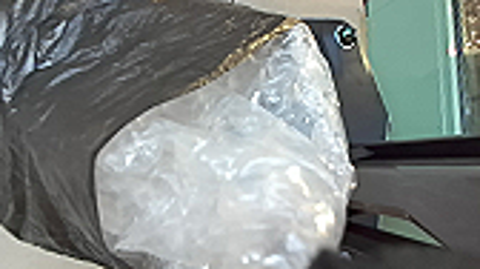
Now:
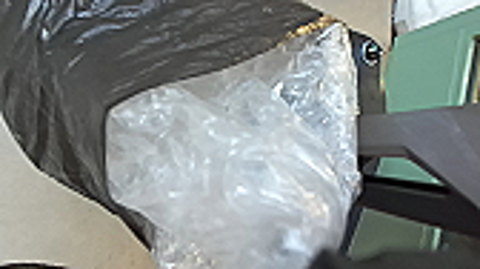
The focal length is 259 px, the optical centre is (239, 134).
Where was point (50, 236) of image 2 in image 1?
out of view
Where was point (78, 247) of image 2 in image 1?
out of view
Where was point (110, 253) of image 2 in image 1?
out of view
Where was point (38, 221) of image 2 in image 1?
out of view
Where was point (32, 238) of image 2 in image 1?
out of view
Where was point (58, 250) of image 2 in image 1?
out of view
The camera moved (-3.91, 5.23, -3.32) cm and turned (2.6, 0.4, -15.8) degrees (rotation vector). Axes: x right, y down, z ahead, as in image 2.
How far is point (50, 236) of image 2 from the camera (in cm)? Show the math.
Same point in image 1: out of view, so can't triangulate
Estimated depth ≈ 65.8 cm
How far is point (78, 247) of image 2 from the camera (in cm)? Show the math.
Same point in image 1: out of view, so can't triangulate
Estimated depth ≈ 66.1 cm
